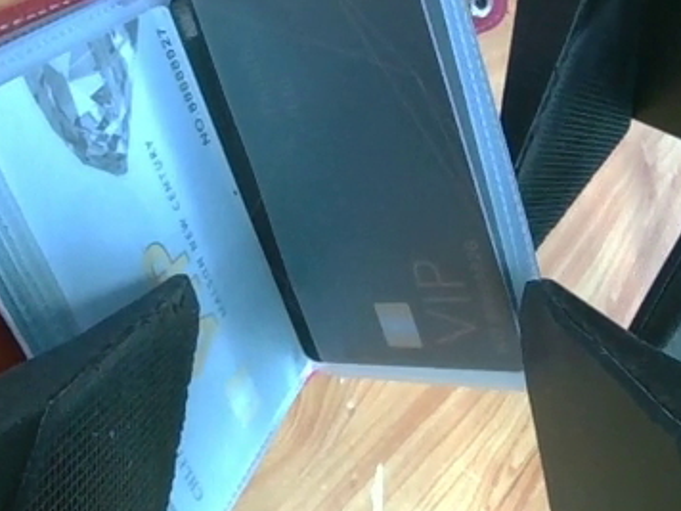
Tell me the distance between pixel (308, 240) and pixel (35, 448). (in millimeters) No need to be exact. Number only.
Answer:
96
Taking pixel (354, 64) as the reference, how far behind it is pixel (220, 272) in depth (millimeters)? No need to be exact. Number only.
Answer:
23
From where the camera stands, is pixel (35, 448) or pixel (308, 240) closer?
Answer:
pixel (35, 448)
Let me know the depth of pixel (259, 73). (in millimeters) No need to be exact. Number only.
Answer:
157
